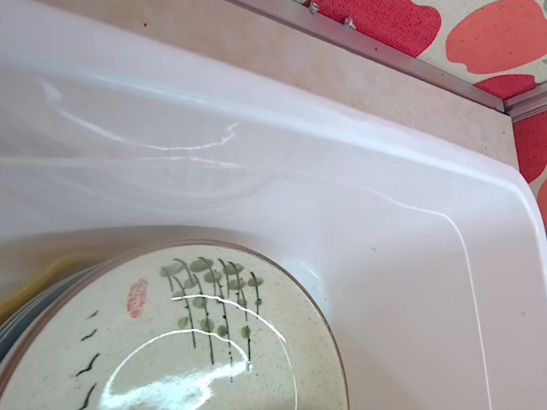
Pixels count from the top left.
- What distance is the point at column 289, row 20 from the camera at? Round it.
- 0.44 m
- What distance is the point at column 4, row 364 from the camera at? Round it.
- 0.20 m
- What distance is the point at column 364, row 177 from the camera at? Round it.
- 0.20 m
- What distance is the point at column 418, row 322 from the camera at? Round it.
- 0.30 m
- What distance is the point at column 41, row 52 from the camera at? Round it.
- 0.11 m
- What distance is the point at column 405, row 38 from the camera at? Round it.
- 0.54 m
